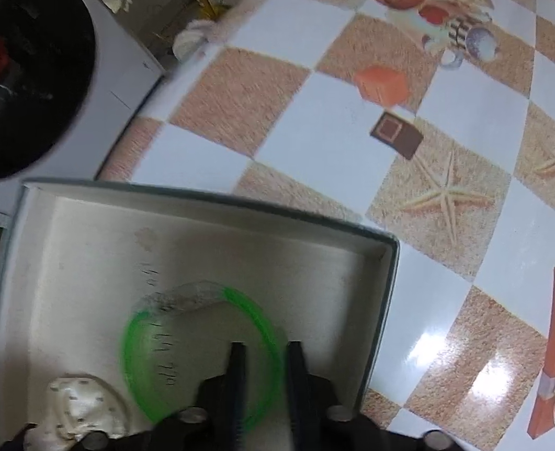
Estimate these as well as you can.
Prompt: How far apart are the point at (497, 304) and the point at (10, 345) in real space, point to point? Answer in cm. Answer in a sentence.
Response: I'd say 28.9 cm.

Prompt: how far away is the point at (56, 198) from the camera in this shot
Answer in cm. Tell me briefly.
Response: Depth: 18.2 cm.

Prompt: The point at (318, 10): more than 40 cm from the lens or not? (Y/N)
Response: N

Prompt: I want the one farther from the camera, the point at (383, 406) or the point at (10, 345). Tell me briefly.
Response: Probably the point at (10, 345).

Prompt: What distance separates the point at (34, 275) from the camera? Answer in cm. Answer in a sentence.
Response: The camera is 17.0 cm from the point at (34, 275).

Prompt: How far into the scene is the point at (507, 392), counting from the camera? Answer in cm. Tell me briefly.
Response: 11.3 cm.

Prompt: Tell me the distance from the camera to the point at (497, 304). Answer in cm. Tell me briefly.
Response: About 12.6 cm from the camera.

